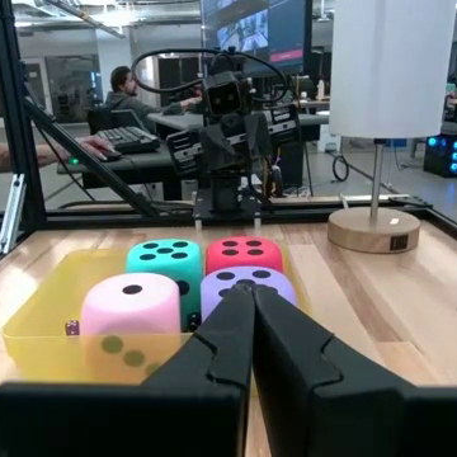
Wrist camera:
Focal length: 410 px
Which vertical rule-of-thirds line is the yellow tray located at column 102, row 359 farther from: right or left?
right

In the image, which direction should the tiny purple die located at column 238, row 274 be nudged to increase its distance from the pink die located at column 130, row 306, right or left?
right

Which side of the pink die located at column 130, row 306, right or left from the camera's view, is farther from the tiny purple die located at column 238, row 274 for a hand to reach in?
left

